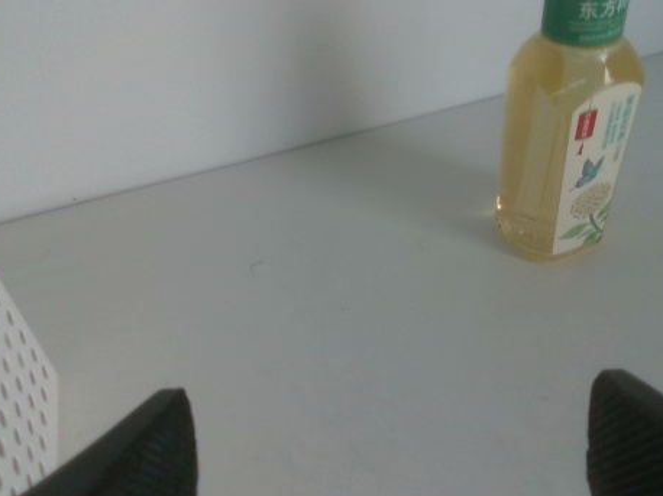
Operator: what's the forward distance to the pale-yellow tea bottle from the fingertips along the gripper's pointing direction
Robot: 24.4 centimetres
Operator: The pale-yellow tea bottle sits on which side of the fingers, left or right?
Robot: Right
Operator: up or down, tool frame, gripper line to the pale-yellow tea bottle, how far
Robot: Up 3.9 centimetres
